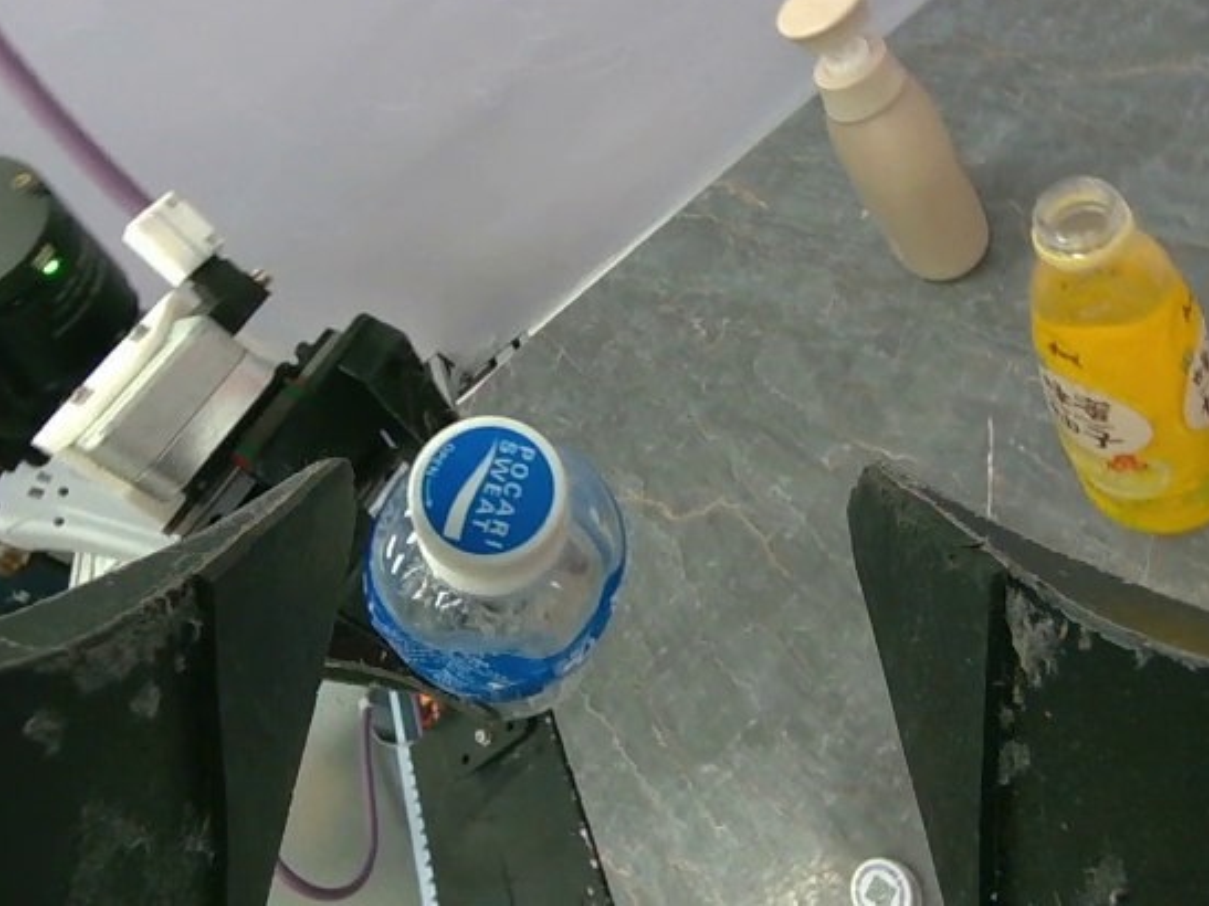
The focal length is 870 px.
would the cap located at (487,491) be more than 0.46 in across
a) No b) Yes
b
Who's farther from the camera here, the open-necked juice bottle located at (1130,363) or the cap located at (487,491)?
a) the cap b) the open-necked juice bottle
b
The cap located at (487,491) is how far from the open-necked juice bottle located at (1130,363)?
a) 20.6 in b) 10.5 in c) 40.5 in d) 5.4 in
b
